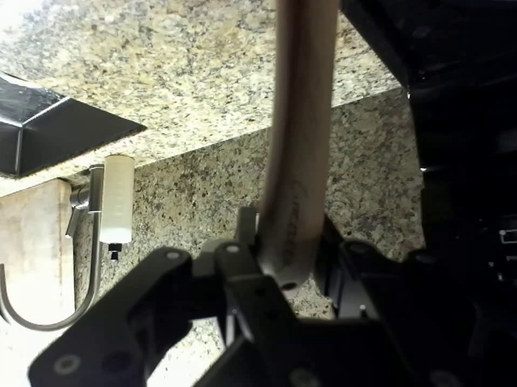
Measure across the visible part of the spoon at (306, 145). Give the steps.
Physical size ~ 2.0 cm
Edge pixels: (270, 142), (329, 147)
Size in pixels = sqrt((329 - 270)**2 + (147 - 142)**2) = 59 px
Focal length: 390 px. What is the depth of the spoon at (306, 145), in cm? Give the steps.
Depth = focal length * physical size / size in pixels = 390 * 2.0 / 59 = 13.2 cm
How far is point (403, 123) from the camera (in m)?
0.530
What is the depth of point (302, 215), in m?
0.139
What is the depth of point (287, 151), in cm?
13.7
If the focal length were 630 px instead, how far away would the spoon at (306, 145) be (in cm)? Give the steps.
Depth = focal length * physical size / size in pixels = 630 * 2.0 / 59 = 21.4 cm
